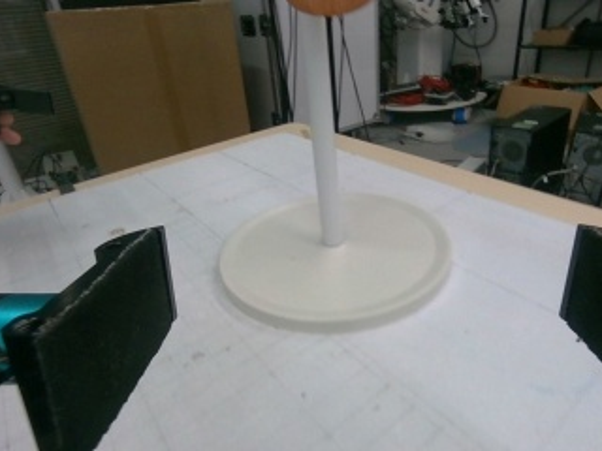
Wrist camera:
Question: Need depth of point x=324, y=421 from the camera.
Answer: 22.8 cm.

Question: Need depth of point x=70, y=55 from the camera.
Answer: 168.2 cm.

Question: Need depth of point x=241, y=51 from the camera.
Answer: 242.7 cm.

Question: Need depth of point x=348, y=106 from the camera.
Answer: 262.2 cm.

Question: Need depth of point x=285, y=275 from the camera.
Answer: 33.8 cm.

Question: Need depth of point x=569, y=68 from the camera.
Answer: 282.1 cm.

